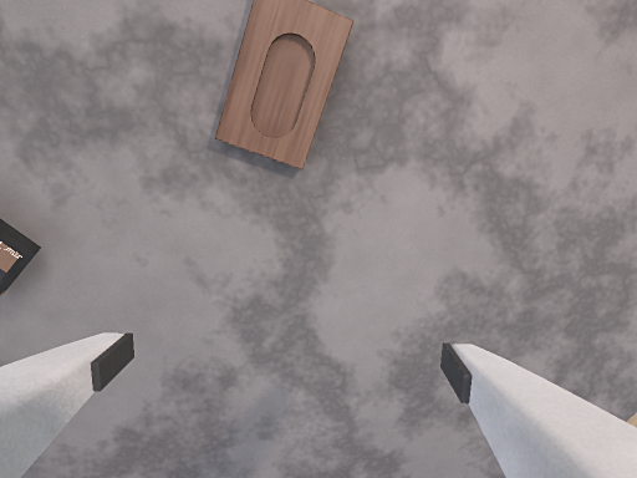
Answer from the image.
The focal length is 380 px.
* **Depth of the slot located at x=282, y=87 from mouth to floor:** 4mm
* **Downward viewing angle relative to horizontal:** 73°
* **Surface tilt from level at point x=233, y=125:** 0°
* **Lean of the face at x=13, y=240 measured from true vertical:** 1°
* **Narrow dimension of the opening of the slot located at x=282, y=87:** 20mm
